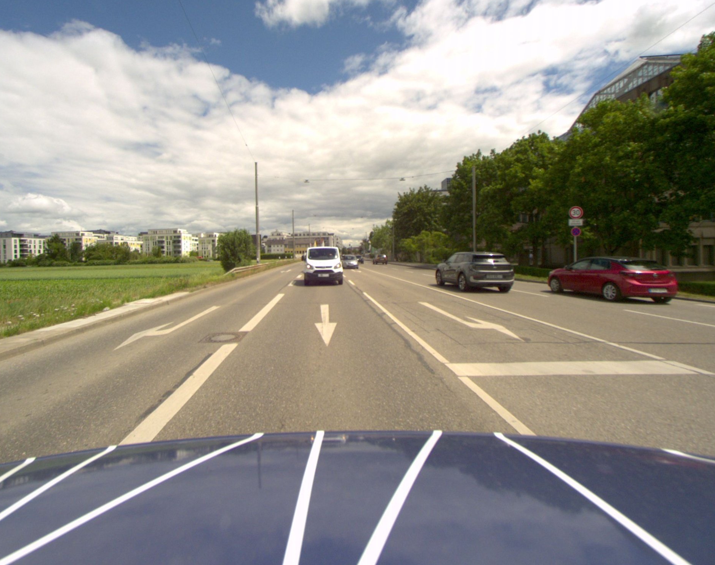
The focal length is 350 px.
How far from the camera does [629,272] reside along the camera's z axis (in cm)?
1169

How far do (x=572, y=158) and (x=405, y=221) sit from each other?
4159cm

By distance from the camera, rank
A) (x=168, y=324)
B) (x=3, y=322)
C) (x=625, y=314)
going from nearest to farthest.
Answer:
(x=168, y=324), (x=625, y=314), (x=3, y=322)

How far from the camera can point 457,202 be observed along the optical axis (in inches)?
1508

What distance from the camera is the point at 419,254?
64827 mm

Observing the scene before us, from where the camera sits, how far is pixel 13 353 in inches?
206

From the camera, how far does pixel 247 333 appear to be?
7.33 m

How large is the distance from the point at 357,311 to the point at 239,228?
18339mm

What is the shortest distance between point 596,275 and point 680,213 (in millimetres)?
11210

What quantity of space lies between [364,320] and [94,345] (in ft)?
18.8

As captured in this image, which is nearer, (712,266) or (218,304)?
(218,304)

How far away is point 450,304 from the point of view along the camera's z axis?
37.9 feet

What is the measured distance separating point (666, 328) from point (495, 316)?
3307 millimetres

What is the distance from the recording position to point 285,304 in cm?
1156

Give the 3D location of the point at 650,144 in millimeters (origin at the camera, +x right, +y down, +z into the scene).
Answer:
(15702, -7523, 20205)

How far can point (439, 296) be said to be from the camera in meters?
13.5

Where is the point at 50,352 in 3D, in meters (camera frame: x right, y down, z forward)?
(-5.49, 1.27, 5.72)

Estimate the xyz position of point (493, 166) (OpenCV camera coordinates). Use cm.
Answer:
(1314, -1152, 3517)

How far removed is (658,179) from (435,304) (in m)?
16.9

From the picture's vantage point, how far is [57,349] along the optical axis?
19.4 ft

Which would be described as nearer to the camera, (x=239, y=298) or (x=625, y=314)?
(x=625, y=314)

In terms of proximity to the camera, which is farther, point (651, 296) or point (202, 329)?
point (651, 296)

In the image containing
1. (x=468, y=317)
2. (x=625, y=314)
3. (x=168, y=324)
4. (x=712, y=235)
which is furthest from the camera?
(x=712, y=235)
